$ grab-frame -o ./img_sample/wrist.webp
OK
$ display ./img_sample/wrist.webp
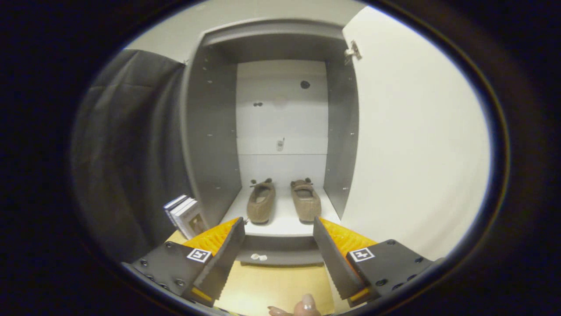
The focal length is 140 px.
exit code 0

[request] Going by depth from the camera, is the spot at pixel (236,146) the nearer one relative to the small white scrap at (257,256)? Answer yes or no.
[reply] No
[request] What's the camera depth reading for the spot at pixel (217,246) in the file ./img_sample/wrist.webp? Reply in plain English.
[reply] 8.2 cm.
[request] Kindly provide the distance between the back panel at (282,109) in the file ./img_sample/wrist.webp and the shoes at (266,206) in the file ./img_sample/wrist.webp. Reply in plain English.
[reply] Just about 39.3 cm.
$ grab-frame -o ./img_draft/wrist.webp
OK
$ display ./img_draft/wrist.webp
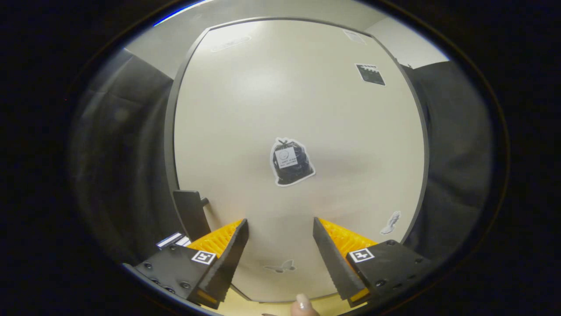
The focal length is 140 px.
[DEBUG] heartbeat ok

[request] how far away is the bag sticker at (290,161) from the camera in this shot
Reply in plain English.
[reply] It's about 14.6 cm away.
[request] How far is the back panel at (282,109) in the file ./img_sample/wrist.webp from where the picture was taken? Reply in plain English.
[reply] About 50.8 cm.
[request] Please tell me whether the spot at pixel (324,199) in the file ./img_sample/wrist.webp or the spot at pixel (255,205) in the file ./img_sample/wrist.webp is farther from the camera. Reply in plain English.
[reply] Farther: the spot at pixel (324,199) in the file ./img_sample/wrist.webp
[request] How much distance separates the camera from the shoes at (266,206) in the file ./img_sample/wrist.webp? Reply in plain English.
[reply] It's about 34.7 cm away.
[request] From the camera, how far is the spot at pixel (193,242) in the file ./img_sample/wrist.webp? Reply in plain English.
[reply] The spot at pixel (193,242) in the file ./img_sample/wrist.webp sits about 8.0 cm away.
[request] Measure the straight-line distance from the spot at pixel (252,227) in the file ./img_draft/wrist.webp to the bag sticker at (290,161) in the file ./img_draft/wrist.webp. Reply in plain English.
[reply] Close to 9.7 cm.
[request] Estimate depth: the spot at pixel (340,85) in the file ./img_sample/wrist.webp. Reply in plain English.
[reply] Close to 35.3 cm.
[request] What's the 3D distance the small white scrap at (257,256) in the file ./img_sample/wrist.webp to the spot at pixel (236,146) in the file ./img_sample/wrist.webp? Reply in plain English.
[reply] Best guess: 49.5 cm.
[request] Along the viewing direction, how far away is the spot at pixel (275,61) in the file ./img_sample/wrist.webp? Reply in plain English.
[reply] About 45.0 cm.
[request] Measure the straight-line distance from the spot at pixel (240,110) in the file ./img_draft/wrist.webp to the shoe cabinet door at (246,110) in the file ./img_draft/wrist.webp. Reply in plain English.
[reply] I'd say 0.6 cm.
